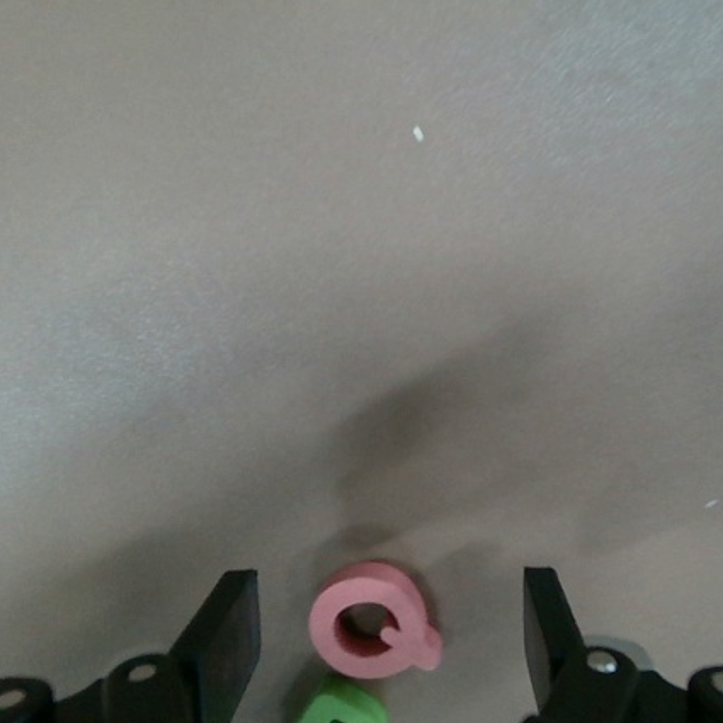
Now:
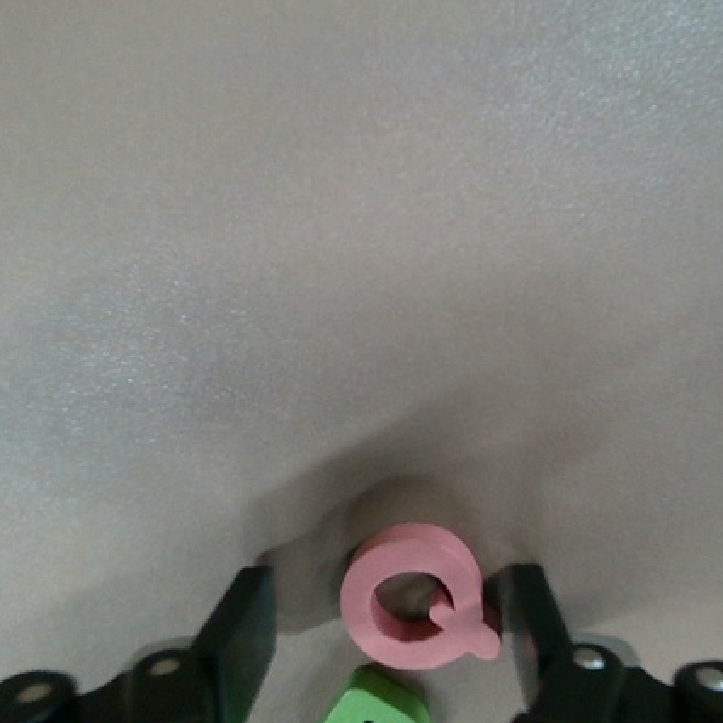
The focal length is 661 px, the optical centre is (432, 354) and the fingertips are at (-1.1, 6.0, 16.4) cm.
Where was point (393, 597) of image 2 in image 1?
[353, 620]
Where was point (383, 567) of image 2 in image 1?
[345, 597]
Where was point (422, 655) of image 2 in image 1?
[376, 667]
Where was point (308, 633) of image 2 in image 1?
[285, 647]
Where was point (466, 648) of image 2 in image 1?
[411, 662]
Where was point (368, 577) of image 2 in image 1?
[333, 604]
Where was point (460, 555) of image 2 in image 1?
[405, 590]
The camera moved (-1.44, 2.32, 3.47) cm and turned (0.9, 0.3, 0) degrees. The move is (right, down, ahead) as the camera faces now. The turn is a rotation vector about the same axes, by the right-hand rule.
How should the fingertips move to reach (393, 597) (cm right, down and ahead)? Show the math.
Same point in image 1: (353, 620)
Lens distortion: small
Corrected for the turn = (353, 620) rotated by (-0.9, -0.3, 0) degrees = (349, 632)
Parallax in x = 349 - 393 = -44 px
Pixels from centre = 349 - 432 = -83 px
Depth = (focal length * move right - pixels from centre * move ahead) / parallax = (661 * (-1.44) - (-83) * 3.47) / (-44) = (-951.84 - (-288.01)) / (-44) = -663.83 / (-44) = 15.1 cm
Right of the camera = (x - centre x) * depth / focal length = (393 - 432) * 15.1 / 661 = -0.9 cm
Down from the camera = (y - centre y) * depth / focal length = (597 - 354) * 15.1 / 661 = 5.6 cm
From the fingertips = (right, down, depth) - fingertips = (-0.9, 5.6, 15.1) - (-1.1, 6.0, 16.4) = (0.2, -0.4, -1.3) cm
Between the fingers? yes
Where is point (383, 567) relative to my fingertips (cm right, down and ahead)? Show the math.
Same point in image 1: (345, 597)
Lens distortion: small
Corrected for the turn = (345, 597) rotated by (-0.9, -0.3, 0) degrees = (341, 609)
Parallax in x = 341 - 383 = -42 px
Pixels from centre = 341 - 432 = -91 px
Depth = (focal length * move right - pixels from centre * move ahead) / parallax = (661 * (-1.44) - (-91) * 3.47) / (-42) = (-951.84 - (-315.77)) / (-42) = -636.07 / (-42) = 15.1 cm
Right of the camera = (x - centre x) * depth / focal length = (383 - 432) * 15.1 / 661 = -1.1 cm
Down from the camera = (y - centre y) * depth / focal length = (567 - 354) * 15.1 / 661 = 4.9 cm
From the fingertips = (right, down, depth) - fingertips = (-1.1, 4.9, 15.1) - (-1.1, 6.0, 16.4) = (0.0, -1.1, -1.3) cm
Between the fingers? maybe
